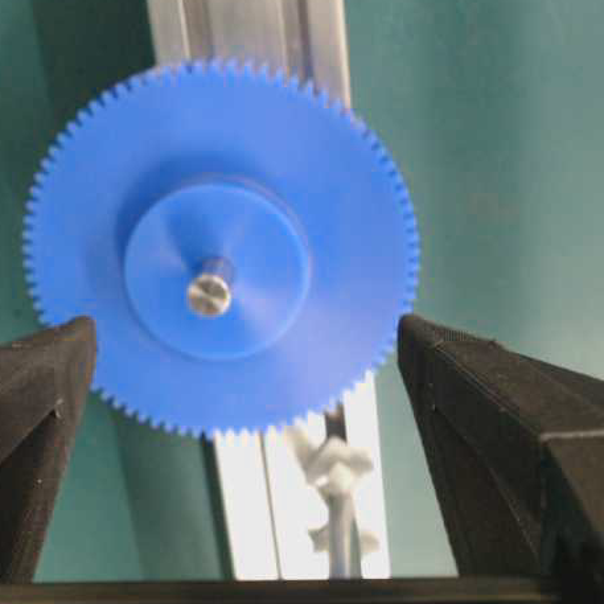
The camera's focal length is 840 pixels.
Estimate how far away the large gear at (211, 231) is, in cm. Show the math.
True size ~ 12.0 cm
Edge pixels: (105, 94), (339, 398)
Apparent size = sqrt((339 - 105)**2 + (398 - 94)**2) = 384 px
Distance = focal length * true size / apparent size = 840 * 12.0 / 384 = 26.2 cm
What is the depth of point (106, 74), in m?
0.289
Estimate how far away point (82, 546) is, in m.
0.359
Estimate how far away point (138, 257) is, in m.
0.248
